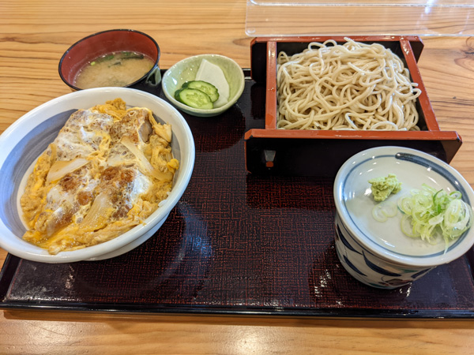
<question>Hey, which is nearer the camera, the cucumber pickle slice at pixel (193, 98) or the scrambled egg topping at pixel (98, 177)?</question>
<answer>It looks like the scrambled egg topping is nearer.</answer>
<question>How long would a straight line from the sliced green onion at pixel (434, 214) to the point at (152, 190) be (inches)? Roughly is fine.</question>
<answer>The distance is about 9 inches.</answer>
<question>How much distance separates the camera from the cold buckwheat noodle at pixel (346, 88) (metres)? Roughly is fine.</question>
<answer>Around 0.46 metres.</answer>
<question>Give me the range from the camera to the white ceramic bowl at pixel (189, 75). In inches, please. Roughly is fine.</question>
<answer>The camera is 20 inches from the white ceramic bowl at pixel (189, 75).</answer>
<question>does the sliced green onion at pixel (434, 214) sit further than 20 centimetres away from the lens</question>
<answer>yes</answer>
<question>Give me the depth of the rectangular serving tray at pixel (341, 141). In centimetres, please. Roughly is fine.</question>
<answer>Somewhere near 38 centimetres.</answer>
